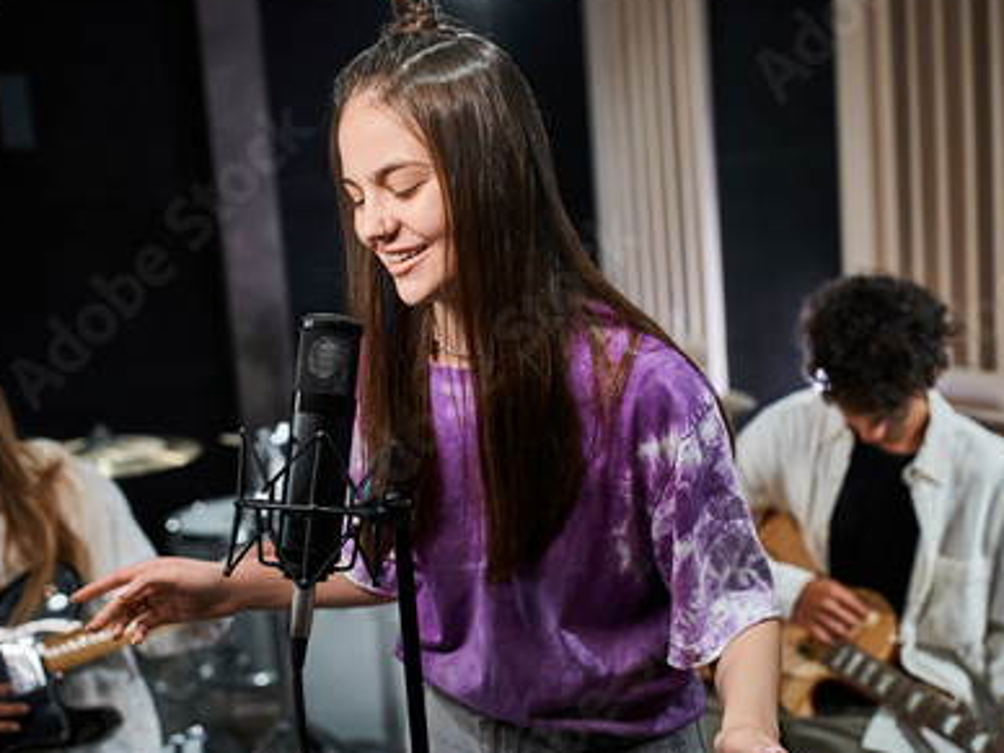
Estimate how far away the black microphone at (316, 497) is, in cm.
121.0
